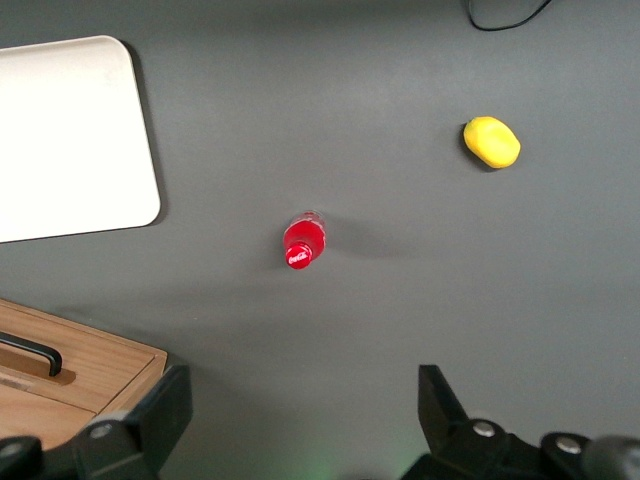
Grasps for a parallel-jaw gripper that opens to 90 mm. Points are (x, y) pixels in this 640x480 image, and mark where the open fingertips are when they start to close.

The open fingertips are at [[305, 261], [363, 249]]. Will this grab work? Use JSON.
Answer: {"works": false, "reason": "finger_hits_object"}

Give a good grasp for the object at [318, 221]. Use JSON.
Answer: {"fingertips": [[269, 250], [328, 241]]}

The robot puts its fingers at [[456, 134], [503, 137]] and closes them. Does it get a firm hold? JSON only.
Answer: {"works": false, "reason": "finger_hits_object"}

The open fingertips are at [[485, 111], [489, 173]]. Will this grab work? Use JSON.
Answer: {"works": true}

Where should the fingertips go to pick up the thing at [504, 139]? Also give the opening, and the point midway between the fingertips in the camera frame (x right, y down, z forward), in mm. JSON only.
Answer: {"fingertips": [[471, 163], [505, 120]], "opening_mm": 74, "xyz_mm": [233, -139, 544]}

